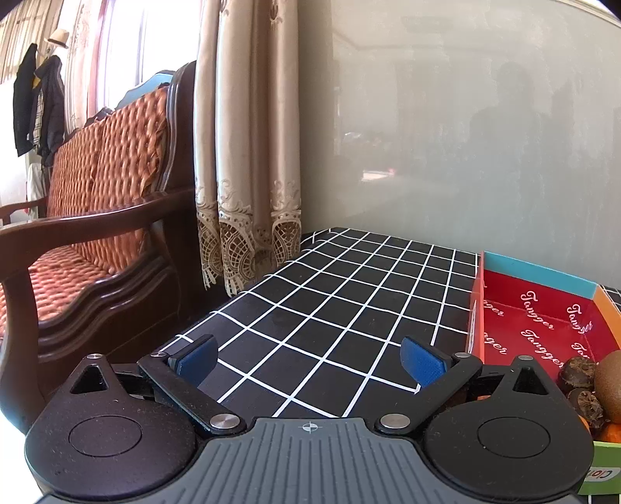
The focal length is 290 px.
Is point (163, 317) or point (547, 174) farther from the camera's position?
point (163, 317)

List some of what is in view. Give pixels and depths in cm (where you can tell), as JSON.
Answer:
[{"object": "orange fruit", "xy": [609, 432]}, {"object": "beige curtain", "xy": [248, 155], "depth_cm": 49.7}, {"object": "kiwi", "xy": [609, 378]}]

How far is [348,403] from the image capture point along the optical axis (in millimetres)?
178

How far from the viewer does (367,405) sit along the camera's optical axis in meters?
0.177

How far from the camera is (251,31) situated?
1.315 feet

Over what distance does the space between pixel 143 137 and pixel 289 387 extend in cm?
68.8

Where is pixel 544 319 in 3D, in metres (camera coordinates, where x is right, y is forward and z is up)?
(0.269, 0.249, -0.059)

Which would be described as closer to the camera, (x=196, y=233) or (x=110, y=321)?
(x=110, y=321)

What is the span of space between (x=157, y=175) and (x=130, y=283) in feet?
0.825

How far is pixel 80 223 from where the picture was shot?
1.195 ft

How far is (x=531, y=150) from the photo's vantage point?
1.164 ft

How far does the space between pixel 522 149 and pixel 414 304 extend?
0.352m

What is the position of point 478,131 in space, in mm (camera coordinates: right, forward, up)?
(286, 395, 232)

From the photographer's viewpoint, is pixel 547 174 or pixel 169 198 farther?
pixel 169 198

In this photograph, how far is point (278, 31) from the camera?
0.405m

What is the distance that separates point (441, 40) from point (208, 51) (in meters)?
0.423

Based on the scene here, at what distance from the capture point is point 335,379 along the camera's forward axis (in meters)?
0.200

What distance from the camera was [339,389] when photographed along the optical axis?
0.192 meters
